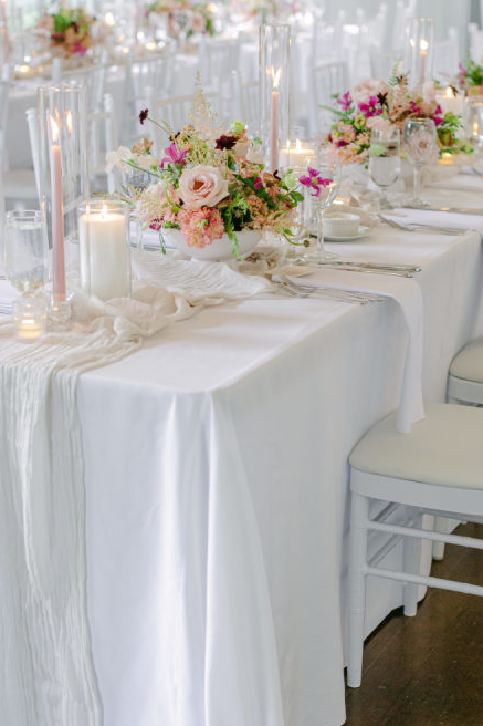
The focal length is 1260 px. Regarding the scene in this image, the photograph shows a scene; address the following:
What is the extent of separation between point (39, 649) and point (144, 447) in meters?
0.45

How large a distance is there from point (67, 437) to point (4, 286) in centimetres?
60

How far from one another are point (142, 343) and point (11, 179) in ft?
11.0

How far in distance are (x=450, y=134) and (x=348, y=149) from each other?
0.40 m

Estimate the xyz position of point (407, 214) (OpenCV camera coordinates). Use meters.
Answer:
(0.43, -0.38, 3.25)

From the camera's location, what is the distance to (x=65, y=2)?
7.56m

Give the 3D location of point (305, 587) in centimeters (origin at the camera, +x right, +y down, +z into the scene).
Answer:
(12, 42, 235)

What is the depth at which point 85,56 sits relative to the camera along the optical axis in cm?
633

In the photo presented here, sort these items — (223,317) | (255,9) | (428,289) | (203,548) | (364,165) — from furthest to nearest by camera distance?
(255,9) → (364,165) → (428,289) → (223,317) → (203,548)

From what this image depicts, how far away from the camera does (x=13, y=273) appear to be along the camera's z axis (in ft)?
7.40

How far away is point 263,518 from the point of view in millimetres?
2133

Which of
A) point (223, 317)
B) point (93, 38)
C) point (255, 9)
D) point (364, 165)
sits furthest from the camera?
point (255, 9)

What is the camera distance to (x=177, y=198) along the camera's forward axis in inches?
97.8

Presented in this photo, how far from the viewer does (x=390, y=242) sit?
9.67 ft

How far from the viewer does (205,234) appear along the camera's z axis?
8.13 ft

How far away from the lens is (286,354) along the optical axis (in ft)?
7.05

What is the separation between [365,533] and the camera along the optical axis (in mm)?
2527

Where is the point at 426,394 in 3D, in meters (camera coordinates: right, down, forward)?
(0.43, 0.07, 2.93)

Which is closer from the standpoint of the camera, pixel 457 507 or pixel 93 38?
pixel 457 507

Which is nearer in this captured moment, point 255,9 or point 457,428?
point 457,428

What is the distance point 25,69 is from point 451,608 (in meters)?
4.02

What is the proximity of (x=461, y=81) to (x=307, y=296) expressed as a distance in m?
2.15

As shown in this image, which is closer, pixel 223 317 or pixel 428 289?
pixel 223 317
